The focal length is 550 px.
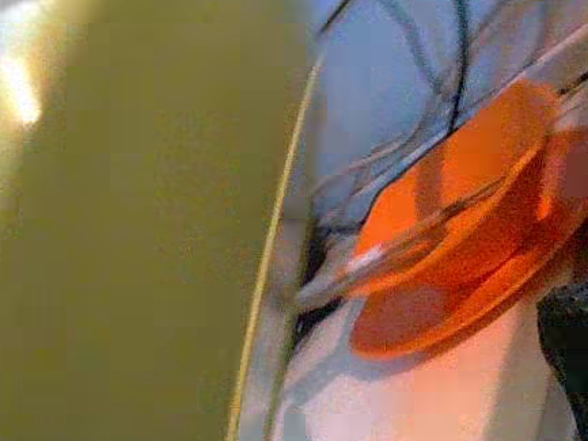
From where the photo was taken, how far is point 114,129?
72 mm

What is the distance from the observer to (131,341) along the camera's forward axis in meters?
0.08

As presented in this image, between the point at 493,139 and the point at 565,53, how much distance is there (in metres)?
0.13

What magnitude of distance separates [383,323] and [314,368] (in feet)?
0.35

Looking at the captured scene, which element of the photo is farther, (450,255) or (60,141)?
(450,255)

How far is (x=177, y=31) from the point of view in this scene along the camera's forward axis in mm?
84

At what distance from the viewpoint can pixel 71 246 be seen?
0.07m

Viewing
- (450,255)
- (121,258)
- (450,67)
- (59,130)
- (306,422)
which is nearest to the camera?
(59,130)

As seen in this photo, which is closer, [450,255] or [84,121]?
[84,121]

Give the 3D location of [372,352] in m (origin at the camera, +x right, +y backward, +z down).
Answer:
(0.055, -0.373, 0.092)

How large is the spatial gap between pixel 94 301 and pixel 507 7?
1.501 ft

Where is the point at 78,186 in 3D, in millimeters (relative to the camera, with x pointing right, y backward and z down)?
(-25, -66, -4)

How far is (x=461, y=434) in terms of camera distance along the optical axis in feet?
0.85

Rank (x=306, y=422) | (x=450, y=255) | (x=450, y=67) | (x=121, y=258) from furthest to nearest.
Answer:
1. (x=450, y=67)
2. (x=306, y=422)
3. (x=450, y=255)
4. (x=121, y=258)

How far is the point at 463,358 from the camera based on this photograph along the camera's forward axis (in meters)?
0.31

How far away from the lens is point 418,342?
34.2 cm

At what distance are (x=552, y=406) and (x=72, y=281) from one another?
0.22 m

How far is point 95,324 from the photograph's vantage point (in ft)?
0.26

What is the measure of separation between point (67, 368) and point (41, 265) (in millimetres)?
15

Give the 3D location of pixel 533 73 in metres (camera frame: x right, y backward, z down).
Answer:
(0.211, -0.477, -0.129)

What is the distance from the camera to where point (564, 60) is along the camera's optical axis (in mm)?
457

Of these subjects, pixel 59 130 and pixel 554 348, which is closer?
pixel 59 130

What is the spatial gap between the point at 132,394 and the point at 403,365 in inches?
11.73
